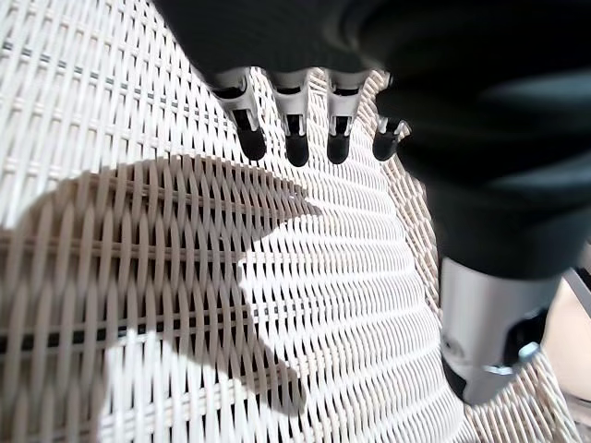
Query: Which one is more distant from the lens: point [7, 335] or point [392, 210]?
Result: Point [392, 210] is further away.
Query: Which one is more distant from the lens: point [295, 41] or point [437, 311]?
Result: Point [437, 311] is further away.
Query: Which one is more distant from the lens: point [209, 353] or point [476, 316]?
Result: Point [209, 353] is further away.
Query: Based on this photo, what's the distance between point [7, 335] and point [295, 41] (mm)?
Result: About 108 mm apart.
